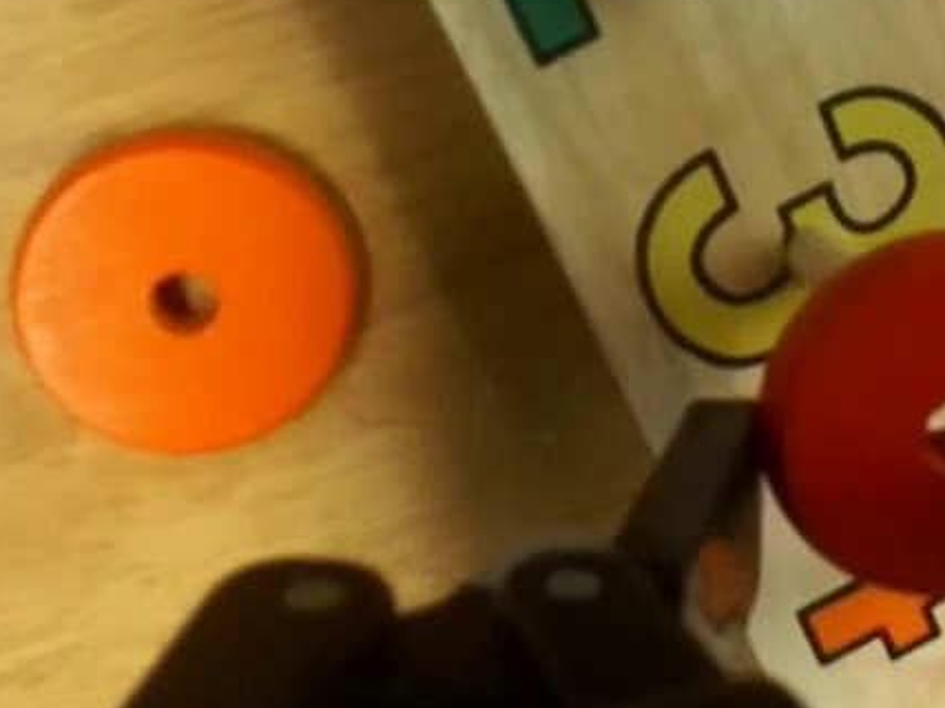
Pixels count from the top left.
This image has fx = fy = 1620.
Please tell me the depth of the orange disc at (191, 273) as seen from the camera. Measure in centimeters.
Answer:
Close to 18.0 cm.
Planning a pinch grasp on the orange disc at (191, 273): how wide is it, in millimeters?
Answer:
Maybe 37 mm.
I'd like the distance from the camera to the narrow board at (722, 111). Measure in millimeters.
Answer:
About 185 mm.
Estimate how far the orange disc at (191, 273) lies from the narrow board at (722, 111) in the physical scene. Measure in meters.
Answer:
About 0.062 m, straight-line.
